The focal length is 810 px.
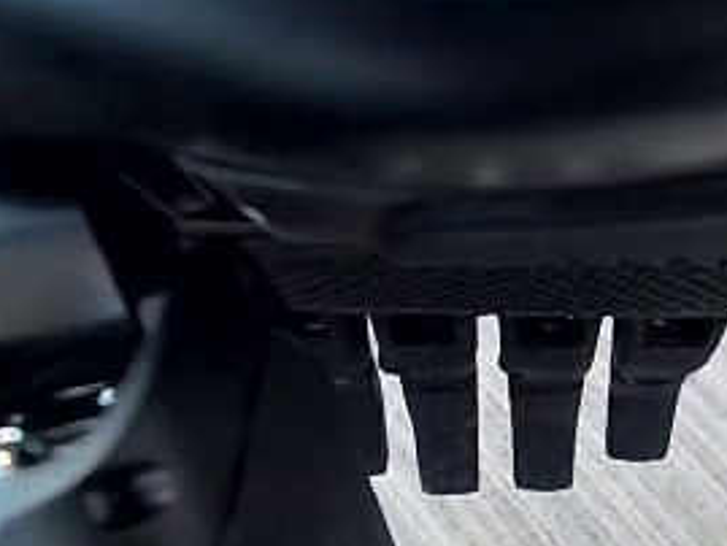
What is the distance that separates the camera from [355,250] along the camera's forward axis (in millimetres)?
72

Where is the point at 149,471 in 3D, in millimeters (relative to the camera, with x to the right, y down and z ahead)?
(-14, 13, 57)

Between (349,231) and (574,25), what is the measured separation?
0.022 meters

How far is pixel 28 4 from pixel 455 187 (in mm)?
27

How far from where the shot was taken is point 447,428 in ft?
0.507

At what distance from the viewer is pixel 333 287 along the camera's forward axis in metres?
0.077

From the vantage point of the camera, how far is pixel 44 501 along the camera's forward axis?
0.053m

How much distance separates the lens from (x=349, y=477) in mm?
74

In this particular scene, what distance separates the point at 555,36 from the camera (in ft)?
0.166

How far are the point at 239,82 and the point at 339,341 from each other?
0.204 feet

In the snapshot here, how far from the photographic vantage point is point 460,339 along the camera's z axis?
0.129 m

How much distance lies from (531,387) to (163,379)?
11.0 centimetres

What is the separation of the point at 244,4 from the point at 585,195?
0.026 meters

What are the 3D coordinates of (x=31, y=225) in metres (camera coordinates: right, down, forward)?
(-0.020, -0.003, 0.058)

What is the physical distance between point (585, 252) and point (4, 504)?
0.044 metres

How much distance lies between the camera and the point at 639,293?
76 millimetres

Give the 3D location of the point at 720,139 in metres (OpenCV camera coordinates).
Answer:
(0.024, -0.009, 0.053)

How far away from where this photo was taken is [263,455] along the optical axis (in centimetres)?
6.4
